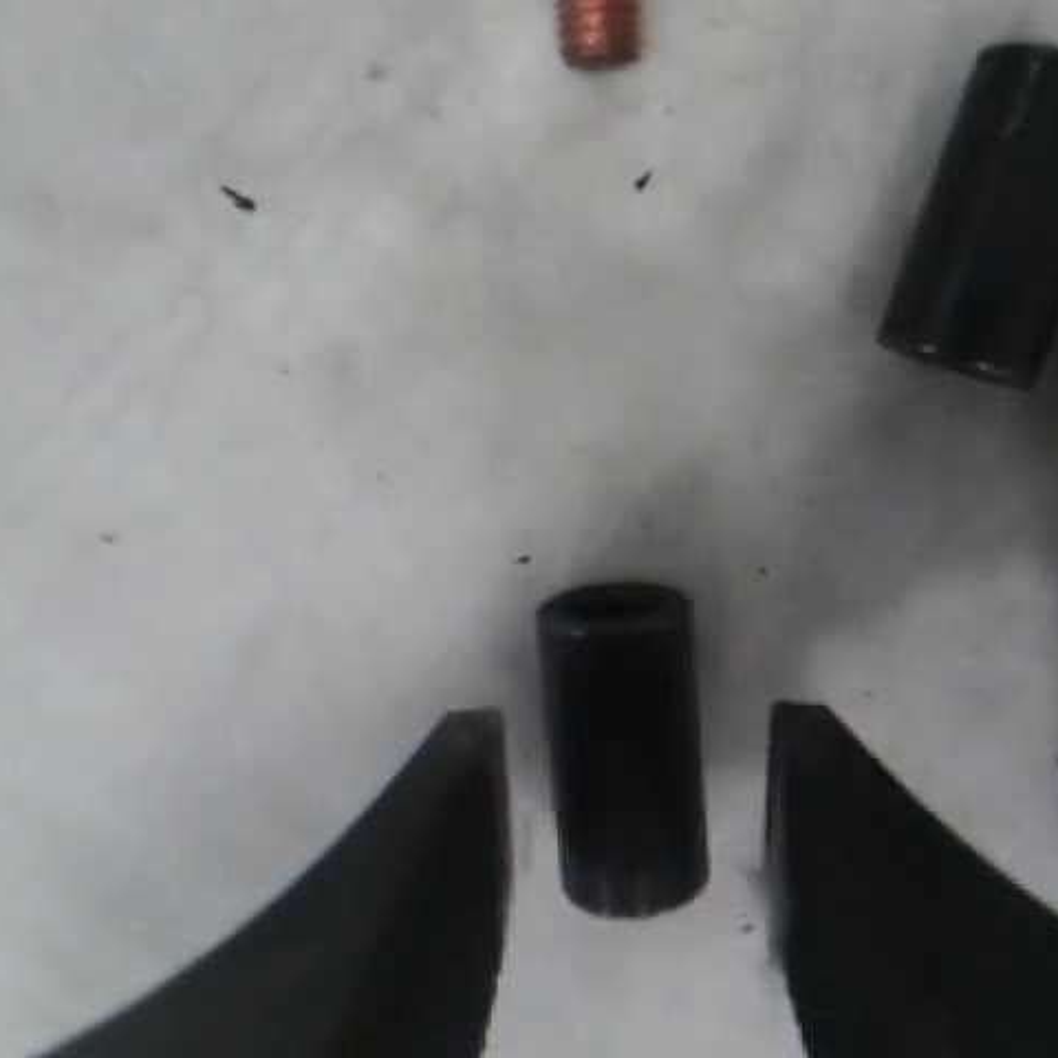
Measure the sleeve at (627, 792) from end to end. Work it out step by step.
Physical size ≈ 3.9 cm
Endpoints: (612, 582), (636, 919)
Size in pixels = √((636 - 612)² + (919 - 582)²) = 338 px
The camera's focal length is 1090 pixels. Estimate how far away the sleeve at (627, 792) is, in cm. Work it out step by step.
Depth = focal length · physical size / size in pixels = 1090 · 3.9 / 338 = 12.6 cm
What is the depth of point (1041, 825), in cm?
14.7
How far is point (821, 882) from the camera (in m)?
0.094
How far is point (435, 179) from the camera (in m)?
0.125
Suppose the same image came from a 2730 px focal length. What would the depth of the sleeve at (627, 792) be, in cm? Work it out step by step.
Depth = focal length · physical size / size in pixels = 2730 · 3.9 / 338 = 31.5 cm
